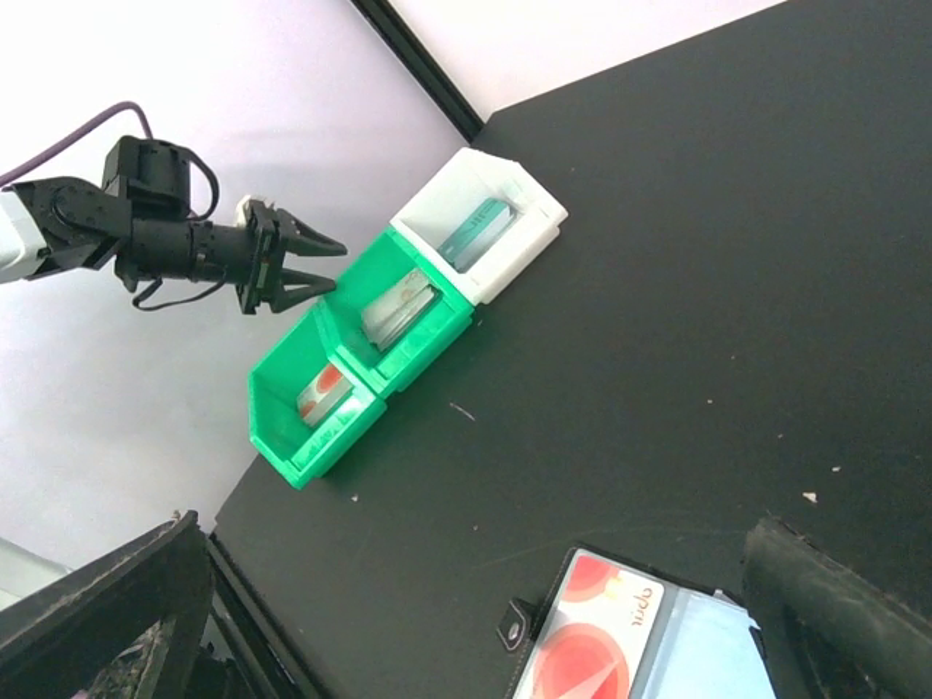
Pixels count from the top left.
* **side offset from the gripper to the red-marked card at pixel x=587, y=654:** 0.06 metres right
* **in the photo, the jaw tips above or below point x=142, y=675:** above
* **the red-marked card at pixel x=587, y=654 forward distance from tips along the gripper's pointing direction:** 0.12 metres
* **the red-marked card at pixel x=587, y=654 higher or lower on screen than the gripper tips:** lower
